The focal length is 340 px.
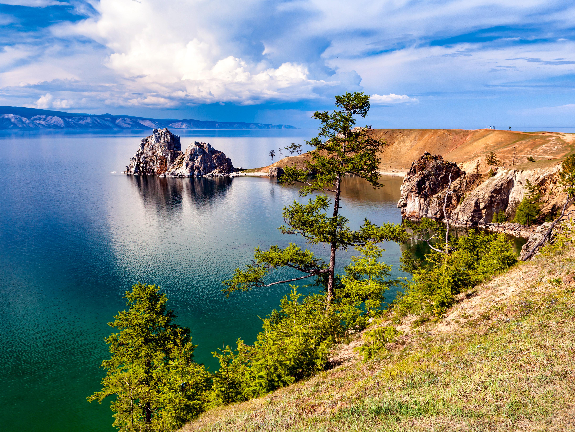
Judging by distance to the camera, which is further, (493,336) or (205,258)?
(205,258)

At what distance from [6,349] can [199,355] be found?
64.9ft

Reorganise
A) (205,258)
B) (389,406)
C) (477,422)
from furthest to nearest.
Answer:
(205,258) → (389,406) → (477,422)

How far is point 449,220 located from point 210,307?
189ft

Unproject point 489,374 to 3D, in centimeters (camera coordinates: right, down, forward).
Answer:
(680, 533, 1113)

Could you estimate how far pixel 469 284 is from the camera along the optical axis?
79.8 feet

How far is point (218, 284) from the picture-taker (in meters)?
49.8

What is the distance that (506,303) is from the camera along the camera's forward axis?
58.4 feet

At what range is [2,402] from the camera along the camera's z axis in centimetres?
2914

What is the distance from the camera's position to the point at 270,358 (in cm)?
1695

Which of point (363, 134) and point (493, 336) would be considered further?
point (363, 134)

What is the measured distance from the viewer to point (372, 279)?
82.5 feet

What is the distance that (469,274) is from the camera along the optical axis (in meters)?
24.7

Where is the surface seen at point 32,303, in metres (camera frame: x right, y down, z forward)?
(-32.71, 11.17, 44.88)

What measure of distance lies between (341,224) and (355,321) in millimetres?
7067

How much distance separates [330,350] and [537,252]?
68.6 feet

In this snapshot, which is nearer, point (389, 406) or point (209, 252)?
point (389, 406)

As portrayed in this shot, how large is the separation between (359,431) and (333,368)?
354 inches

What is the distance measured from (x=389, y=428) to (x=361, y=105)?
2033cm

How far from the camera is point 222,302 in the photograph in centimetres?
4488

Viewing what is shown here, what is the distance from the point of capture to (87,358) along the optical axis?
3457cm

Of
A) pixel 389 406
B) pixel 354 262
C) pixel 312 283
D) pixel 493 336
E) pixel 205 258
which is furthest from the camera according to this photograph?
pixel 205 258

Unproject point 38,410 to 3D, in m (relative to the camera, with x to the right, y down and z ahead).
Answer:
(-20.15, 15.81, 28.39)
